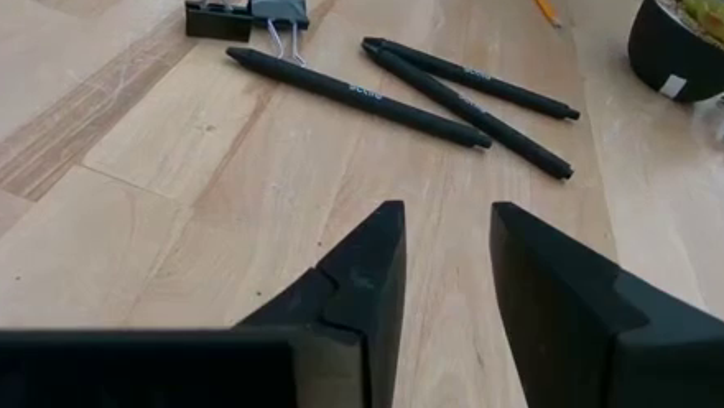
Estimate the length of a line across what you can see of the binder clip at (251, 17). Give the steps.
True span ≈ 6.0 cm
Edges: (189, 1), (300, 30)
Apparent span = √((300 - 189)² + (30 - 1)²) = 115 px
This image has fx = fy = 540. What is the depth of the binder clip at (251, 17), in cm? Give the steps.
Distance = focal length · true span / apparent span = 540 · 6.0 / 115 = 28.2 cm
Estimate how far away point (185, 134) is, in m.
0.223
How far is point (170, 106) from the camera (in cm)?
23.2
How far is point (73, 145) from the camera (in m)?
0.199
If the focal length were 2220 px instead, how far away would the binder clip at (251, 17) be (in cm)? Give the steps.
Distance = focal length · true span / apparent span = 2220 · 6.0 / 115 = 115.8 cm
